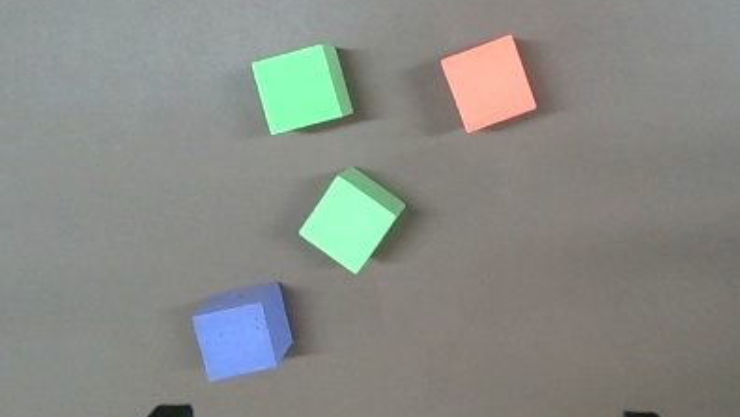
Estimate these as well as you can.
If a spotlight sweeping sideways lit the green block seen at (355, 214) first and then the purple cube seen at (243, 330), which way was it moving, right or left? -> left
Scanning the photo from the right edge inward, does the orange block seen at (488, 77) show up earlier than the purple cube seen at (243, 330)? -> yes
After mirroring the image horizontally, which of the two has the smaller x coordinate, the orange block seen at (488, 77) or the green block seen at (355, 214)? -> the orange block
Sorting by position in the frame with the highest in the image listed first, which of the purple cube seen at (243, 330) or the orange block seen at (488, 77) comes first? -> the orange block
